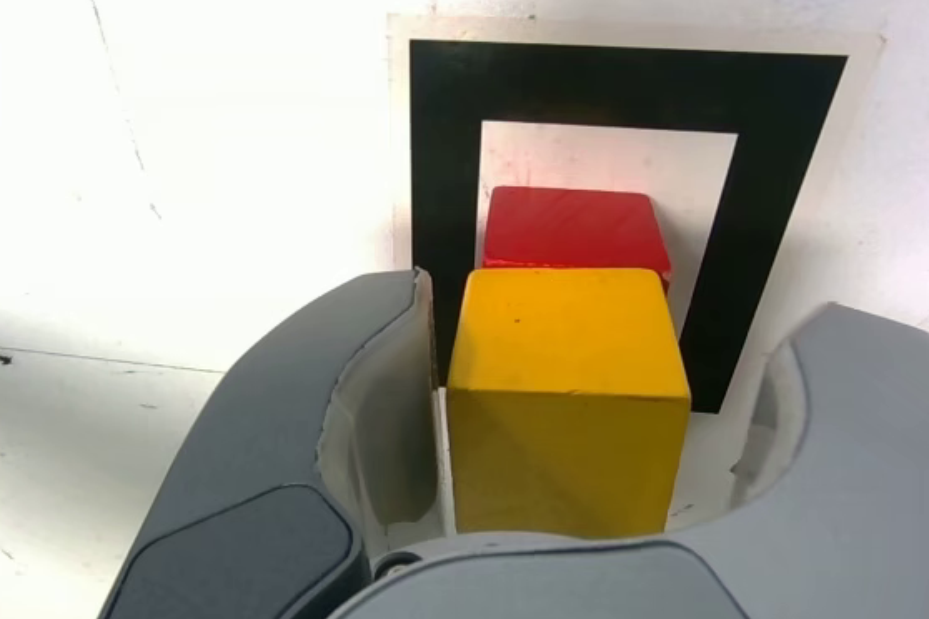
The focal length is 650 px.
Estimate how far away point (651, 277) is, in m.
0.133
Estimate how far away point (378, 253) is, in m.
0.188
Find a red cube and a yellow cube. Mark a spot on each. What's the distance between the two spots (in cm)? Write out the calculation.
Red cube: pixel (576, 235), depth ≈ 14.9 cm
Yellow cube: pixel (570, 388), depth ≈ 11.0 cm
Offset across the image ≈ 3.4 cm
Depth offset = 14.9 − 11.0 = 3.9 cm
Total distance = √(offset across the image² + depth offset²) = √(3.4² + 3.9²) = 5.2 cm
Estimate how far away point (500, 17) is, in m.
0.147
